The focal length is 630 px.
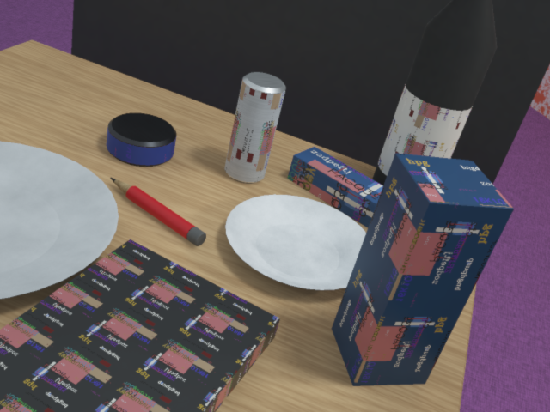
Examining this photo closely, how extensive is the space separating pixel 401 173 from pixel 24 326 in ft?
1.06

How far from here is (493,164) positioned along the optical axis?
1.00m

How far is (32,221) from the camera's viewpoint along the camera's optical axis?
0.65m

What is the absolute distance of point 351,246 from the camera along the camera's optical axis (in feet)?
2.39

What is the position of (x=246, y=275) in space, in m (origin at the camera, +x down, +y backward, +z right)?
(0.072, -0.663, -0.030)

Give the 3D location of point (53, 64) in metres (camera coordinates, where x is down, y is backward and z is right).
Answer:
(-0.216, -0.980, -0.338)

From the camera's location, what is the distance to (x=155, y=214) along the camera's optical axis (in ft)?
2.30

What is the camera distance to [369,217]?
2.565 feet

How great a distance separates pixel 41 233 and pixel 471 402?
1.39 metres

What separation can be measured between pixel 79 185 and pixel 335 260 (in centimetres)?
29.5

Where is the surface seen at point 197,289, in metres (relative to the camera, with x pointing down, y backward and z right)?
(0.078, -0.591, -0.072)

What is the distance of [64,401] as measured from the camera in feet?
1.52

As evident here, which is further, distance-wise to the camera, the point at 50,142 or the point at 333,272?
the point at 50,142

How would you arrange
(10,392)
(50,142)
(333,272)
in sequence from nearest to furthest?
(10,392), (333,272), (50,142)

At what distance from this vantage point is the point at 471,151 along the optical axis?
3.285 ft

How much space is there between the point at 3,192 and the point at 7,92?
0.25m

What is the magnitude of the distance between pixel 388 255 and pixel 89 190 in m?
0.35

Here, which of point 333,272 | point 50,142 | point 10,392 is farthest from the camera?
point 50,142

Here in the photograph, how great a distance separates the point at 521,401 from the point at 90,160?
1448mm

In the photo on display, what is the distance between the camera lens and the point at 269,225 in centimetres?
73.9

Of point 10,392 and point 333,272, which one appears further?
point 333,272

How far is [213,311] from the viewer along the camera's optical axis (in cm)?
57.2
